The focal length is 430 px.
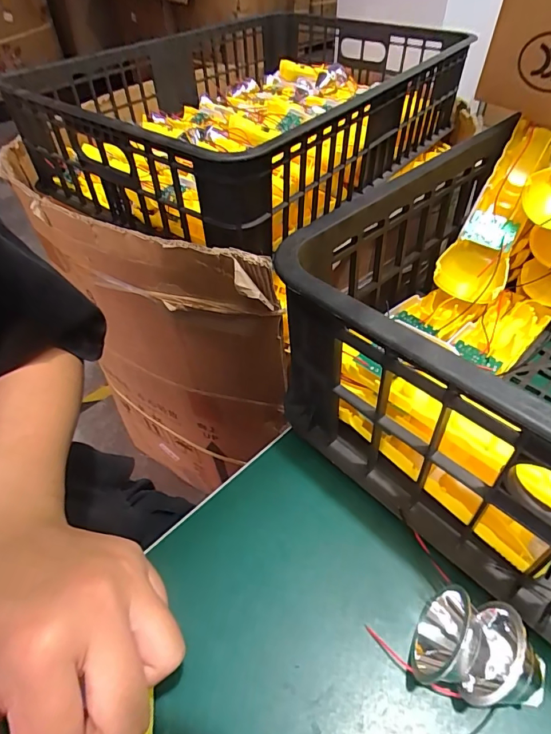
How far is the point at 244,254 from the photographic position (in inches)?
15.70

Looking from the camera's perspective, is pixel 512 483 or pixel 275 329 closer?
pixel 512 483

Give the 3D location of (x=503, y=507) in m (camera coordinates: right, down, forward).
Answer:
(0.106, 0.065, 0.201)

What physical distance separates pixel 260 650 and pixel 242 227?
12.94 inches

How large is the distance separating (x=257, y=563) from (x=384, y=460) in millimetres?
99

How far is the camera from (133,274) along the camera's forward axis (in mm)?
467

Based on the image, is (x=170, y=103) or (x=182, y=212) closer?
(x=182, y=212)

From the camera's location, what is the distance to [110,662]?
0.165 m

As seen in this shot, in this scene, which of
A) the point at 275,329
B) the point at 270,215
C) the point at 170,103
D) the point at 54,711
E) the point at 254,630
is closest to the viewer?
the point at 54,711

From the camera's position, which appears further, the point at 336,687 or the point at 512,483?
the point at 336,687

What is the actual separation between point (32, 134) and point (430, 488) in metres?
0.564

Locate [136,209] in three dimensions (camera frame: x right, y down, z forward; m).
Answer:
(-0.158, -0.180, 0.481)

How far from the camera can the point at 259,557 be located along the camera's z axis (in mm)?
262

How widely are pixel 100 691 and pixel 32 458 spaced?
0.133 meters

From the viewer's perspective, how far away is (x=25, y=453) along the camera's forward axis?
0.251 metres

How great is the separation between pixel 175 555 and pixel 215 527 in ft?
0.093

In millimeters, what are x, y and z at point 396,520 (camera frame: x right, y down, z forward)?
(73, 92, 262)

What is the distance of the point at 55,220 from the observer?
1.557ft

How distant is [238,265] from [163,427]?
1.527ft

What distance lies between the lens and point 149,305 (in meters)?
0.497

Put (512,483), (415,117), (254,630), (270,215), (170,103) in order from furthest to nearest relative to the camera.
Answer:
(170,103)
(415,117)
(270,215)
(254,630)
(512,483)

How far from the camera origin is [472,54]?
61.1cm

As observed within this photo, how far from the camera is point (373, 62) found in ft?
2.362
